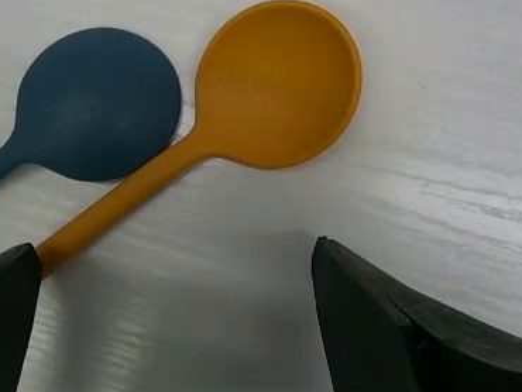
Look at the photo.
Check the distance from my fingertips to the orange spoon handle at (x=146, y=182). about 21 millimetres
